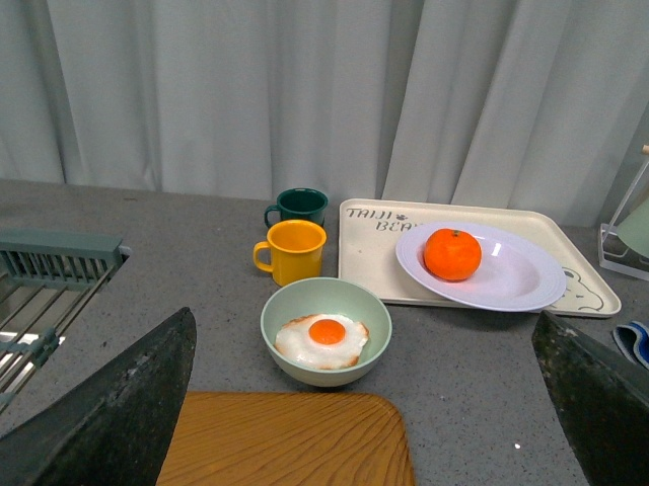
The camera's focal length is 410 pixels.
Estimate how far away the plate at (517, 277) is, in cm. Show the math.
Actual size ~ 22.6 cm
Opposite edges: (396, 245), (564, 287)
Size in pixels = sqrt((564 - 396)**2 + (287 - 245)**2) = 173 px
Depth = focal length * actual size / size in pixels = 410 * 22.6 / 173 = 53.6 cm
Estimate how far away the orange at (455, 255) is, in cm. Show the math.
Actual size ~ 7.4 cm
Opposite edges: (425, 245), (479, 263)
Size in pixels = sqrt((479 - 425)**2 + (263 - 245)**2) = 57 px
Depth = focal length * actual size / size in pixels = 410 * 7.4 / 57 = 53.2 cm
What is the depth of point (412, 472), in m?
0.332
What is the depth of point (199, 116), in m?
0.671
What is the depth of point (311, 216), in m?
0.574
